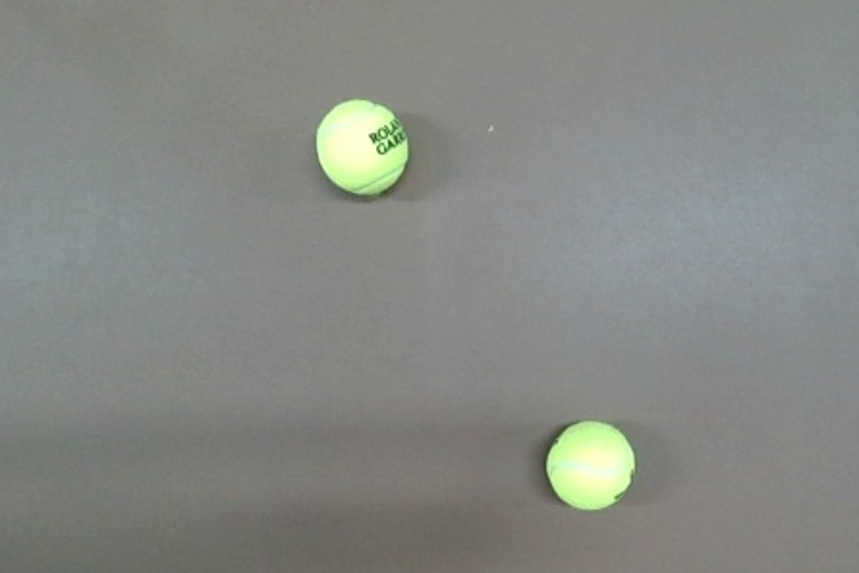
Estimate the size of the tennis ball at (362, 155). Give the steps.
Actual size ≈ 6.6 cm
Opposite edges: (362, 101), (362, 193)
Apparent size = 193 - 101 = 92 px
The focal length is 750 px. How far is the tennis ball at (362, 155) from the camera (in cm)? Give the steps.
Depth = focal length * actual size / apparent size = 750 * 6.6 / 92 = 53.8 cm
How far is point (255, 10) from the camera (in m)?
0.59
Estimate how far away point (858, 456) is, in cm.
60.9
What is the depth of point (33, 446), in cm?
63.1
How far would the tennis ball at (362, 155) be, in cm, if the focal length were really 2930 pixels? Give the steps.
Depth = focal length * actual size / apparent size = 2930 * 6.6 / 92 = 210.2 cm
